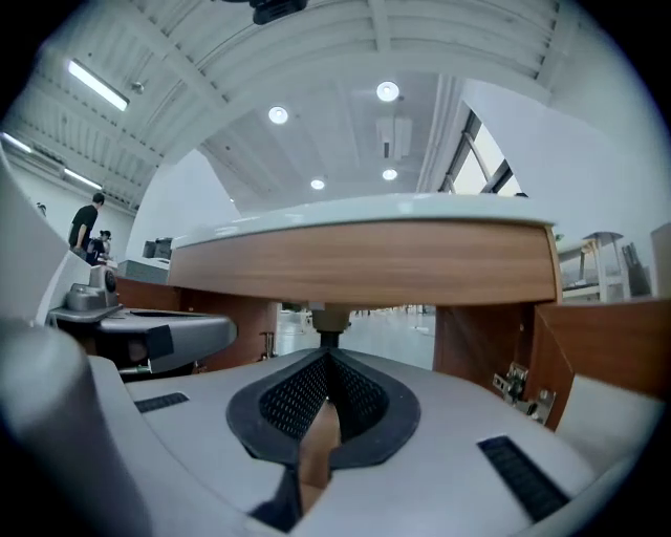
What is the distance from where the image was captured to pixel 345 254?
5.15 inches

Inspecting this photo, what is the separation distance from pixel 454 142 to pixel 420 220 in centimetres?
556.8

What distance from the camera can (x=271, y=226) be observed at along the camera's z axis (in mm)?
157

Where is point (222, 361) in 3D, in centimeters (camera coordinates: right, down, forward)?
(-28.3, 23.3, 32.7)

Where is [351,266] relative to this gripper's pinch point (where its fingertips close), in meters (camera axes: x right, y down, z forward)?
(0.022, -0.056, 0.021)

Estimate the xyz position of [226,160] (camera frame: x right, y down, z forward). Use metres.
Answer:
(-4.320, -4.478, 4.989)

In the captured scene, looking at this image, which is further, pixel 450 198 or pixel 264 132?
pixel 264 132

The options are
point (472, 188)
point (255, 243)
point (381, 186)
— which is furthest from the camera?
point (381, 186)

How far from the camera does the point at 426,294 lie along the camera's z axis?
10.8cm

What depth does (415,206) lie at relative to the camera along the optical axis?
11.8cm

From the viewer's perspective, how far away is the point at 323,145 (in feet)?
14.999

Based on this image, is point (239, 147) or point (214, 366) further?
point (239, 147)

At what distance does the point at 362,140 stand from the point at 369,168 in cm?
120.3

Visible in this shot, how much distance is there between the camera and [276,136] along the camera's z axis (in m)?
4.225

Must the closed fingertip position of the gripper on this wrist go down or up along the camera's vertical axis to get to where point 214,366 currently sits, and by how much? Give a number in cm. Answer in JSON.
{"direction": "down", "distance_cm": 18.1}

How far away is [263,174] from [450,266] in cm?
776.0

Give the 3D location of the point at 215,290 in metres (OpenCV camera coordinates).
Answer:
(-0.145, 0.024, 0.169)

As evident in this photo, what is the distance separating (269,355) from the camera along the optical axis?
0.783ft

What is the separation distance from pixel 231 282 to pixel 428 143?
5731 millimetres

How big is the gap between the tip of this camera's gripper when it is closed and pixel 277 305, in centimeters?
52.1

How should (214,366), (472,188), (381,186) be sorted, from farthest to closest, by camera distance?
(381,186) → (472,188) → (214,366)

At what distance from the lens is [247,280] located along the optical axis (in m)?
0.155

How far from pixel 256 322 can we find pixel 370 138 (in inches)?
230.15

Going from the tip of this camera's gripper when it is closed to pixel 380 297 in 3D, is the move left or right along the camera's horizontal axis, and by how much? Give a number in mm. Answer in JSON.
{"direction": "right", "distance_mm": 43}

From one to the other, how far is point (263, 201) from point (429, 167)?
23.793ft

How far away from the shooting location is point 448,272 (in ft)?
0.347

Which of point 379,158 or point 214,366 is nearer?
point 214,366
